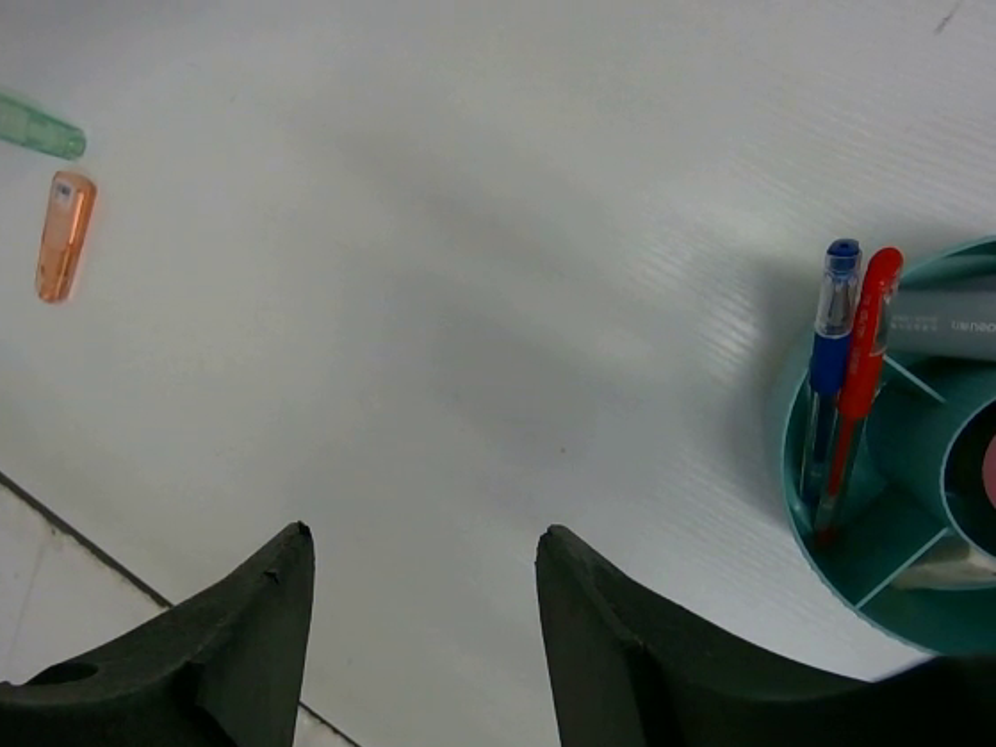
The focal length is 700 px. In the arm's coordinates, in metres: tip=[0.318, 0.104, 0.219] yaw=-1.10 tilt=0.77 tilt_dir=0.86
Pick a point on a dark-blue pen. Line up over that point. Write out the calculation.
Dark-blue pen: pixel (843, 257)
Spot straight below the gripper: (583, 410)
Offset right in the picture: about 0.092 m
Offset up in the picture: about 0.063 m
Picture right, in the arm's axes = (cos(yaw), sin(yaw)) = (cos(-1.10), sin(-1.10)) = (0.454, -0.891)
Picture up, in the arm's axes = (-sin(yaw), cos(yaw)) = (0.891, 0.454)
Move = offset right * picture right + offset up * picture up = 0.092 * (0.454, -0.891) + 0.063 * (0.891, 0.454) = (0.098, -0.053) m
New position = tip + move = (0.318, 0.104) + (0.098, -0.053) = (0.416, 0.051) m
Distance to move = sqrt(0.098^2 + (-0.053)^2) = 0.111 m
Lined up already (within 0.02 m)? 0.111 >= 0.02, so no
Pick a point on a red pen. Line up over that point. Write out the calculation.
Red pen: pixel (882, 275)
Spot straight below the gripper: (583, 410)
Offset right in the picture: about 0.106 m
Offset up in the picture: about 0.060 m
Picture right, in the arm's axes = (cos(yaw), sin(yaw)) = (cos(-1.10), sin(-1.10)) = (0.454, -0.891)
Picture up, in the arm's axes = (-sin(yaw), cos(yaw)) = (0.891, 0.454)
Move = offset right * picture right + offset up * picture up = 0.106 * (0.454, -0.891) + 0.060 * (0.891, 0.454) = (0.102, -0.067) m
New position = tip + move = (0.318, 0.104) + (0.102, -0.067) = (0.420, 0.037) m
Distance to move = sqrt(0.102^2 + (-0.067)^2) = 0.122 m
Lined up already (within 0.02 m)? 0.122 >= 0.02, so no
